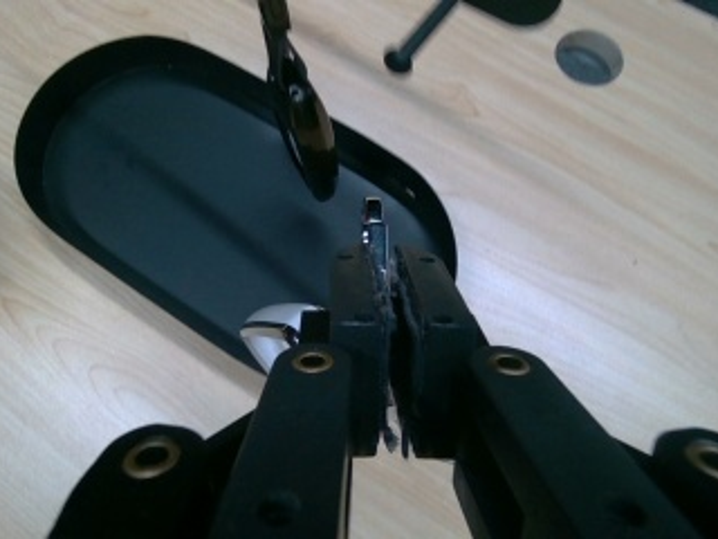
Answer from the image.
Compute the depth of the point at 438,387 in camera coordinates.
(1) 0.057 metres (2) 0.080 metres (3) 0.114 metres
(2) 0.080 metres
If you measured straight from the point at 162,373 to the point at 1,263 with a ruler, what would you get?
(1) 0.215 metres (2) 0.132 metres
(2) 0.132 metres
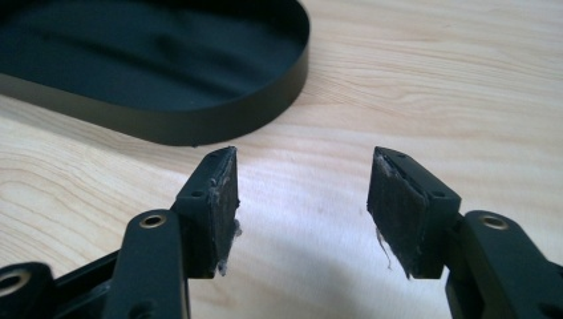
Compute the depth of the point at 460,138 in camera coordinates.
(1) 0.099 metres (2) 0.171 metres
(2) 0.171 metres
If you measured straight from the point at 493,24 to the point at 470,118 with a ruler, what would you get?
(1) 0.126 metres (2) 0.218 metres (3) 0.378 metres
(1) 0.126 metres
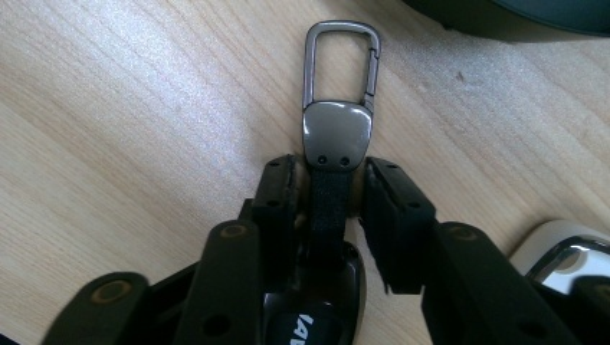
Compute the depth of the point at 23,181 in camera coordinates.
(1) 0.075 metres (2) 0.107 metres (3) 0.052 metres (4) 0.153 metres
(2) 0.107 metres
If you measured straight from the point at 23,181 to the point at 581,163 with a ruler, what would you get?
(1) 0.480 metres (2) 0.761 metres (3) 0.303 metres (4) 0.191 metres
(4) 0.191 metres
